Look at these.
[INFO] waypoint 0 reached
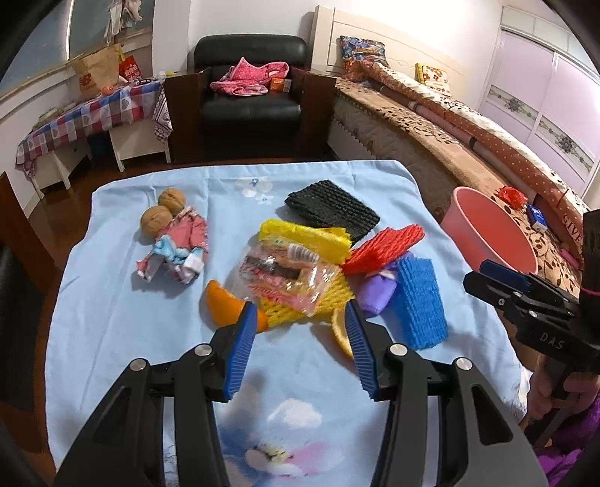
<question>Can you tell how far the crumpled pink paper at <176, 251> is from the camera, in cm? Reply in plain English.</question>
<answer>The camera is separated from the crumpled pink paper at <176, 251> by 16.4 centimetres.</answer>
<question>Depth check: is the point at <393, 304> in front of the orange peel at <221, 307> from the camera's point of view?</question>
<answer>No.</answer>
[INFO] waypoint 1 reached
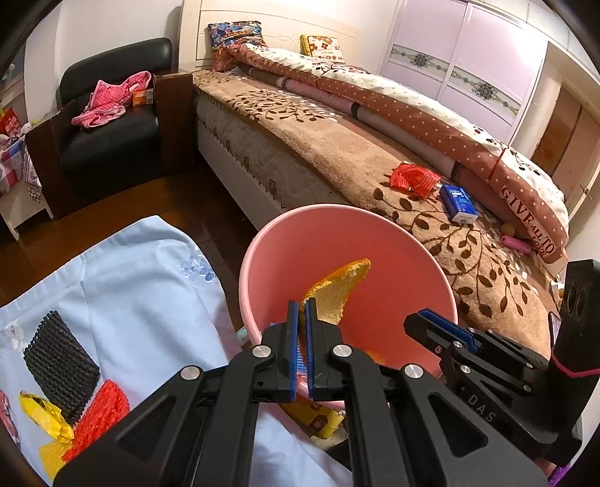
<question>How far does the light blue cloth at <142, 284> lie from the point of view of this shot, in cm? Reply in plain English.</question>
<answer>The estimated depth of the light blue cloth at <142, 284> from the camera is 18.0 centimetres.</answer>
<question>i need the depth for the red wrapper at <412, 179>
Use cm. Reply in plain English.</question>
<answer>In this image, the depth of the red wrapper at <412, 179> is roughly 35.5 centimetres.</answer>
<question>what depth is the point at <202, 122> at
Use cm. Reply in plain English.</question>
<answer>The distance between the lens and the point at <202, 122> is 89.6 centimetres.</answer>
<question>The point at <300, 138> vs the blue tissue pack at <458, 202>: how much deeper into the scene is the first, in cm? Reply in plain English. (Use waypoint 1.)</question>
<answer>The point at <300, 138> is more remote from the camera than the blue tissue pack at <458, 202> by 13.7 centimetres.</answer>
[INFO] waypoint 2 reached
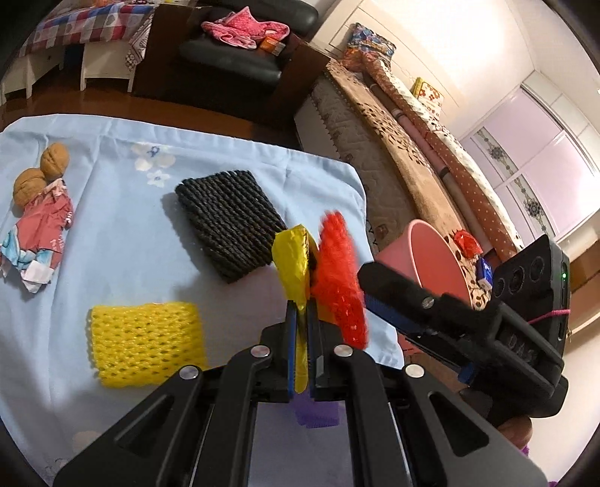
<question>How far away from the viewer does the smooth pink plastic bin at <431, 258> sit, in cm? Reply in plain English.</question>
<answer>The image puts the smooth pink plastic bin at <431, 258> at a depth of 39.8 centimetres.</answer>
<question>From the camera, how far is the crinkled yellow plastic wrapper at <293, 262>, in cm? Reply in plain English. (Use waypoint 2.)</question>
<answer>The crinkled yellow plastic wrapper at <293, 262> sits 11.9 centimetres from the camera.</answer>
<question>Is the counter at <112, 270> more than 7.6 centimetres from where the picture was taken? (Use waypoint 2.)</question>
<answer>Yes.</answer>
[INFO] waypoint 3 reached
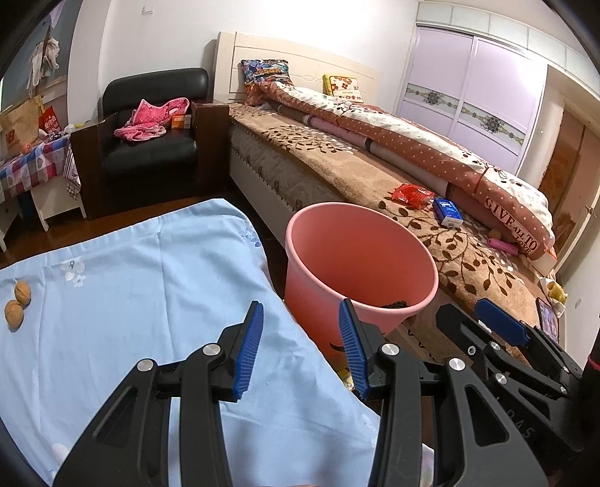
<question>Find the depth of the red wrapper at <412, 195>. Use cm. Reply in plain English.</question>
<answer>The estimated depth of the red wrapper at <412, 195> from the camera is 45.9 centimetres.</answer>
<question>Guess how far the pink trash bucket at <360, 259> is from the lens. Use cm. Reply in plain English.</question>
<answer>In this image, the depth of the pink trash bucket at <360, 259> is roughly 41.7 centimetres.</answer>
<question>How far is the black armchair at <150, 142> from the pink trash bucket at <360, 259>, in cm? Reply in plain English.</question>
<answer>From the black armchair at <150, 142> to the pink trash bucket at <360, 259> it is 121.3 centimetres.</answer>
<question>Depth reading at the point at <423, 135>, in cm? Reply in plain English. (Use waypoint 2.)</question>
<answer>The point at <423, 135> appears at a camera distance of 76.9 centimetres.</answer>
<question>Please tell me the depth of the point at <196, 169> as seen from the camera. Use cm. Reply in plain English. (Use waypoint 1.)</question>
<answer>Relative to the camera, the point at <196, 169> sits at a depth of 110.9 centimetres.</answer>
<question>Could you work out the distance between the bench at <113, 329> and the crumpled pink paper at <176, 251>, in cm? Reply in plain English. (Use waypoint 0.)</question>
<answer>The vector from the bench at <113, 329> to the crumpled pink paper at <176, 251> has a length of 10.1 centimetres.</answer>
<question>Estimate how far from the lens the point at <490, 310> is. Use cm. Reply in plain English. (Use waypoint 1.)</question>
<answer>The point at <490, 310> is at a depth of 24.2 centimetres.</answer>
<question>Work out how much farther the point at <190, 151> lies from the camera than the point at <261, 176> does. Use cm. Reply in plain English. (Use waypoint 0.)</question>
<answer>Along the depth axis, the point at <190, 151> lies beyond the point at <261, 176> by 82.7 centimetres.</answer>
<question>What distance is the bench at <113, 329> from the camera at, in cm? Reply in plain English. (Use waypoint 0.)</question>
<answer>Seen from the camera, the bench at <113, 329> lies at a depth of 14.4 centimetres.</answer>
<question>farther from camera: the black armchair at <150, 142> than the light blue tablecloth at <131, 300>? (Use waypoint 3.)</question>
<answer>Yes.</answer>
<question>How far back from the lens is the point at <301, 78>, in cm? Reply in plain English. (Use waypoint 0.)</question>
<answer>The distance between the camera and the point at <301, 78> comes out to 101.6 centimetres.</answer>
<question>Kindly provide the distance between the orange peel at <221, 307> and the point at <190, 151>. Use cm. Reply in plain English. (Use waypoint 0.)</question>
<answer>A straight line from the orange peel at <221, 307> to the point at <190, 151> would be 126.0 centimetres long.</answer>
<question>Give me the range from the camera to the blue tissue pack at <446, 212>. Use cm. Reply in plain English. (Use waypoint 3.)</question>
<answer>The scene depth at the blue tissue pack at <446, 212> is 41.9 centimetres.</answer>
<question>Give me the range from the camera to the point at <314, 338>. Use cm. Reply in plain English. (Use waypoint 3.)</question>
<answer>The point at <314, 338> is at a depth of 30.3 centimetres.</answer>
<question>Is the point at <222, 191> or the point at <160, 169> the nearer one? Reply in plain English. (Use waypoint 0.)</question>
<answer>Of the two, the point at <222, 191> and the point at <160, 169>, the one nearest the camera is the point at <222, 191>.</answer>
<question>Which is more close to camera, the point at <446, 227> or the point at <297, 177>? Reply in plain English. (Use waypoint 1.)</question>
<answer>Between the point at <446, 227> and the point at <297, 177>, the one more in the foreground is the point at <446, 227>.</answer>
